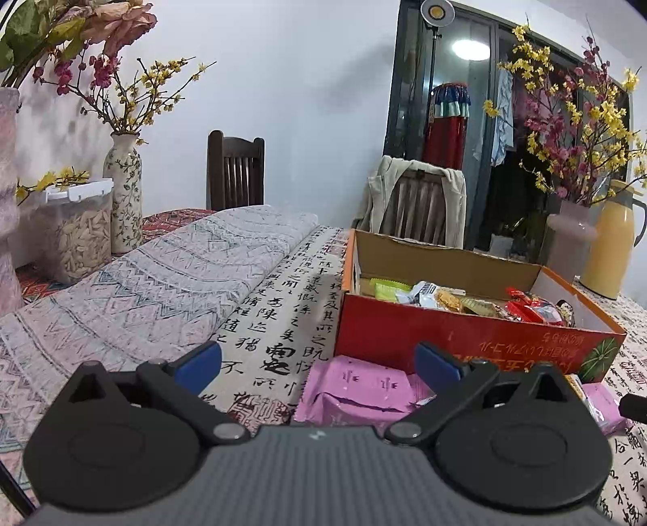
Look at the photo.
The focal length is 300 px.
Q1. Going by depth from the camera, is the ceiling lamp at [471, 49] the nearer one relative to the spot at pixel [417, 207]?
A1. Nope

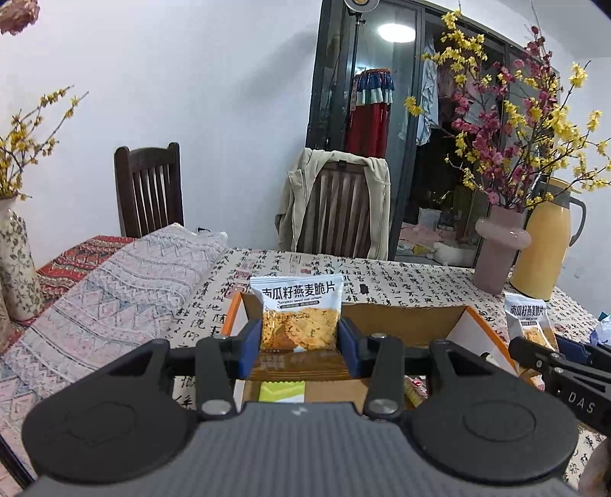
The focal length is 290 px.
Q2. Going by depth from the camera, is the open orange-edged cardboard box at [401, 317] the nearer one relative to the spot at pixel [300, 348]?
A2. Nope

